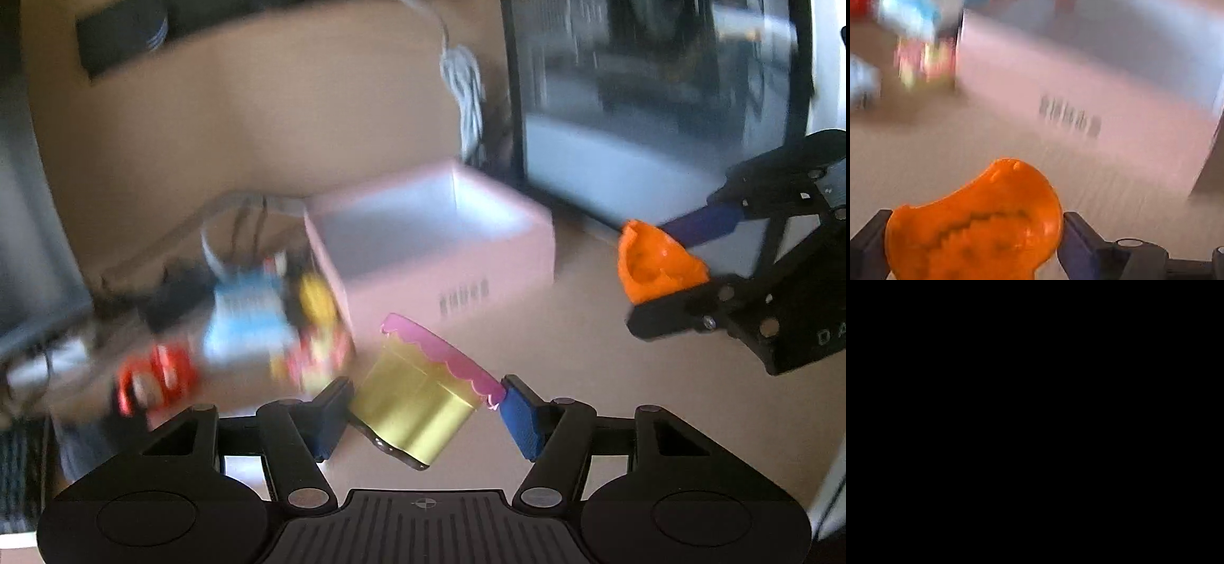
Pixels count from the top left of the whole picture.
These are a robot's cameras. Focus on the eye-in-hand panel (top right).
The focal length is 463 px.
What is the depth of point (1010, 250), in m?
0.12
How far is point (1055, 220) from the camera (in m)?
0.12
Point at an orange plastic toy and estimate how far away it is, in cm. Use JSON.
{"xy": [975, 242], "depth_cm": 11.8}
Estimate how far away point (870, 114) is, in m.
0.35
